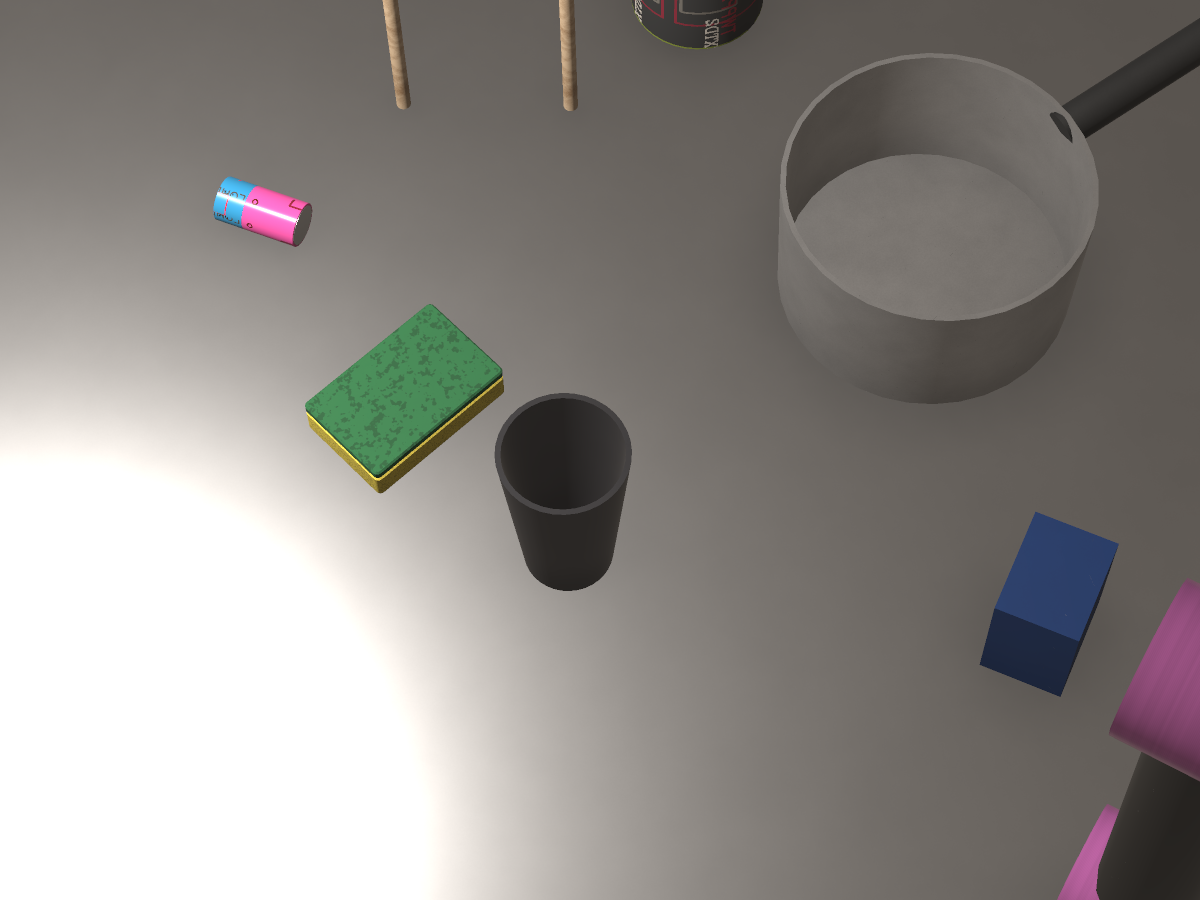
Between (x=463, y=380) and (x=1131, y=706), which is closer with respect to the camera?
(x=1131, y=706)

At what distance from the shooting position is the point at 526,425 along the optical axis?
1.444 meters

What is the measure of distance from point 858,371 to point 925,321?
0.265 ft

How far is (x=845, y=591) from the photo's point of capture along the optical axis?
1.506 meters

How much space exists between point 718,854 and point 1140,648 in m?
0.251

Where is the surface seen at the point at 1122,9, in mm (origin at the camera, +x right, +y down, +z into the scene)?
(310, -261, 1680)

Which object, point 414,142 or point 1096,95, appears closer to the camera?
point 1096,95

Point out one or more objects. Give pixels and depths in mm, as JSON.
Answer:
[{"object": "pot", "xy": [945, 217], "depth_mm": 1609}, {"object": "block", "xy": [1047, 603], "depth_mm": 1423}]

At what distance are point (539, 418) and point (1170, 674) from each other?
54.5cm

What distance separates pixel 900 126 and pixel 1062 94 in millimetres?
113

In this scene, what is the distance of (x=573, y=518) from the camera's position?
141.0 cm

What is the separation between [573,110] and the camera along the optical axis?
1.652 m

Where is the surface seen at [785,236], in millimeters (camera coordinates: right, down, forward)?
(100, -115, 1522)

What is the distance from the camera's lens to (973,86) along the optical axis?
1.567 m

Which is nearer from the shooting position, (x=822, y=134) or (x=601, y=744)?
(x=601, y=744)

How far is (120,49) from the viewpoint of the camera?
5.501 ft

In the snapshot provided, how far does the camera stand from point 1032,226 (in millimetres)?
1606

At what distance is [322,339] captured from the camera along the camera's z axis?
158.3 cm
